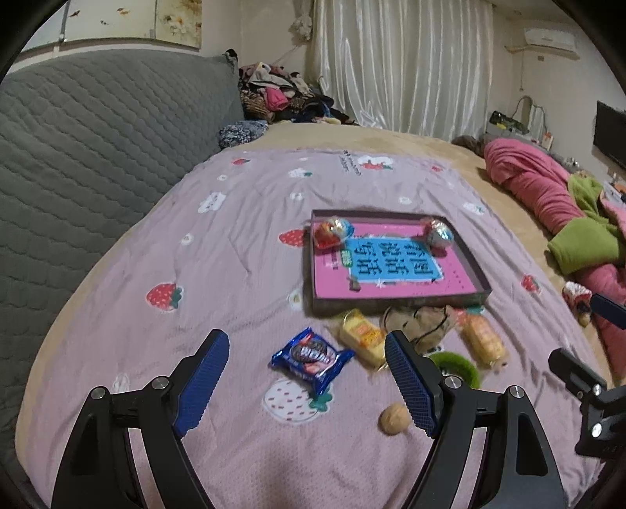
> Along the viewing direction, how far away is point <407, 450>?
7.2 inches
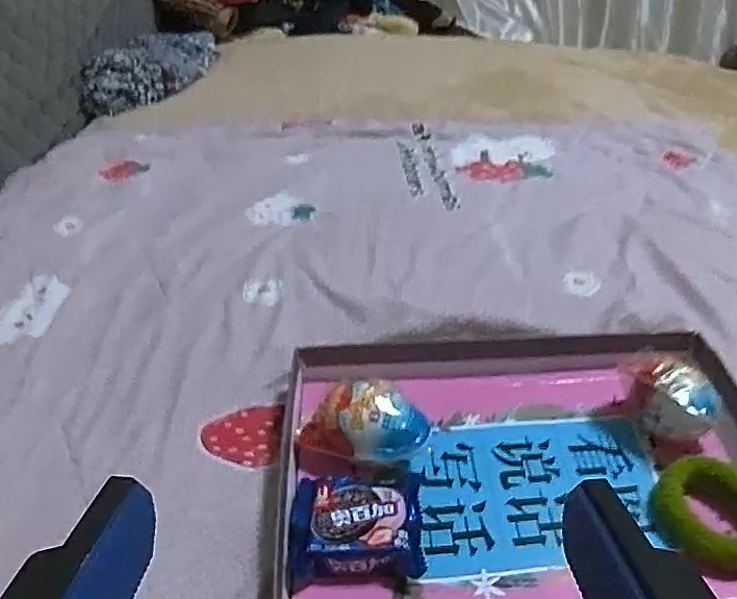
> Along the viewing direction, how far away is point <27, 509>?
13.3 inches
